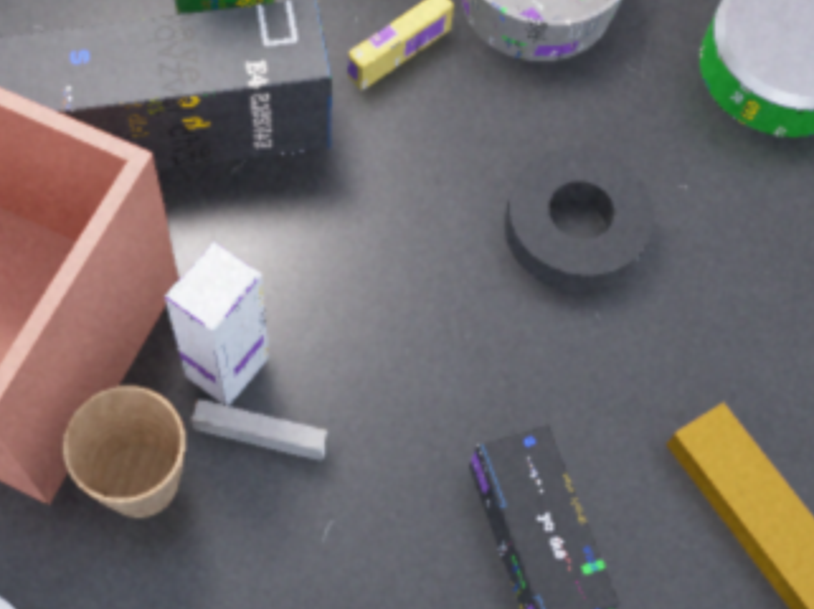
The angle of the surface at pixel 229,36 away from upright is 90°.
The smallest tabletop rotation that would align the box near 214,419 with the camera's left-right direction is 13°.
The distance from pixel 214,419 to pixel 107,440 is 2 inches.
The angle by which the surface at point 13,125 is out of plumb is 1°.
